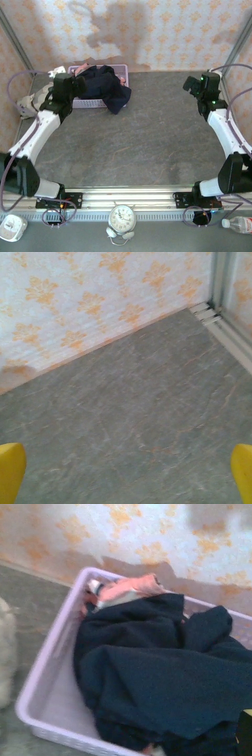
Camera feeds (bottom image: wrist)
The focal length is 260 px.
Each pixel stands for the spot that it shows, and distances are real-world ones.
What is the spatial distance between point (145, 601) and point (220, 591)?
0.507 ft

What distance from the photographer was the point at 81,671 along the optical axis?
0.297 metres

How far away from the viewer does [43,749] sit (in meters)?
0.310

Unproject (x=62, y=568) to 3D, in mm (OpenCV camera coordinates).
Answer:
(-123, -119, 496)

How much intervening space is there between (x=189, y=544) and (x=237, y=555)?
0.245ft

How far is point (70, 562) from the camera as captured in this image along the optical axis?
18.95 inches

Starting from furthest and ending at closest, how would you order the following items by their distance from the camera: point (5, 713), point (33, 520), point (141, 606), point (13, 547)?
point (13, 547)
point (33, 520)
point (141, 606)
point (5, 713)

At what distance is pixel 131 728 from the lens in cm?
29.8

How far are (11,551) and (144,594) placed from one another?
290mm

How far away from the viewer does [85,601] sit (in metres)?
0.413

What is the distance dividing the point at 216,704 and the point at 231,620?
0.165m

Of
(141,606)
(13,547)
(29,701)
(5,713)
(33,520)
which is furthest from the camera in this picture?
(13,547)

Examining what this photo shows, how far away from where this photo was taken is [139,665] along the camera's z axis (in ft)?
0.878

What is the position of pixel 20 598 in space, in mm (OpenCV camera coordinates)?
(-186, -55, 444)

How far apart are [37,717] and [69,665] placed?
0.091 meters

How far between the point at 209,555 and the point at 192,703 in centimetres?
25.7

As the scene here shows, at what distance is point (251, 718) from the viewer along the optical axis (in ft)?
0.289

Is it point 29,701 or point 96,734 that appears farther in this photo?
point 96,734

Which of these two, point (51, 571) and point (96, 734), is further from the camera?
point (51, 571)

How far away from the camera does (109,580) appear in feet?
1.337

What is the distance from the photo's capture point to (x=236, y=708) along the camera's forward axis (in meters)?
0.252

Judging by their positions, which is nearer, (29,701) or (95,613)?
(29,701)

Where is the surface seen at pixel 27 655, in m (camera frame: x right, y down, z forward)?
(-0.149, 0.039, 0.380)
